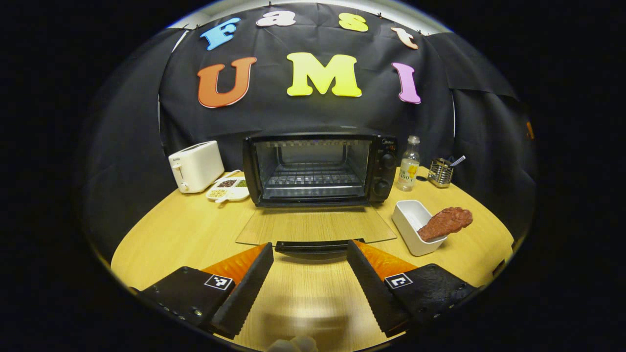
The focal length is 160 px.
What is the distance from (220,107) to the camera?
0.550 m

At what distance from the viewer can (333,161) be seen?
1.679ft

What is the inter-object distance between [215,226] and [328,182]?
301 millimetres

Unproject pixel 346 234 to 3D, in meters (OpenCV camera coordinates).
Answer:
(0.067, 0.121, 0.278)

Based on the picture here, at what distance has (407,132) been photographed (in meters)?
0.667

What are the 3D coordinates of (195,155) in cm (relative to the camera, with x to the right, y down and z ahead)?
(-37.3, -8.7, 39.7)

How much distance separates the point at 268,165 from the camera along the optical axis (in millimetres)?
407

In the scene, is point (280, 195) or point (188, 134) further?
point (188, 134)

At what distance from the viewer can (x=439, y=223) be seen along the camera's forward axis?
19.4cm

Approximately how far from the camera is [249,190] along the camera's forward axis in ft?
1.132

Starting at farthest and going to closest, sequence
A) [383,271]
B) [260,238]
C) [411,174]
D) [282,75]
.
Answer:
[282,75], [411,174], [260,238], [383,271]

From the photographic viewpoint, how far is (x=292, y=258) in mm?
228

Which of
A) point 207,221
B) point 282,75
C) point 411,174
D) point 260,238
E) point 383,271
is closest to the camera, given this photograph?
point 383,271

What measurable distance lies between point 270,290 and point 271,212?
21.6cm

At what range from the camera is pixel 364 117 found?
0.633m

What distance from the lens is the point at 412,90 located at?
0.557 m

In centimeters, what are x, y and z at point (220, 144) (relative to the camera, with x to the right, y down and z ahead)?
(-41.1, -17.9, 61.0)

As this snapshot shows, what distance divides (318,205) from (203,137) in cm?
64.2

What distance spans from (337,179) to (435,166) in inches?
15.48

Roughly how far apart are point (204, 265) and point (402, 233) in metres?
0.375

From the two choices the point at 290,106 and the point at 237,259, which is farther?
the point at 290,106

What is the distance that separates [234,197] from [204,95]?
0.598 metres

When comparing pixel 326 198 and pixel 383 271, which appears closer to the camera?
pixel 383 271
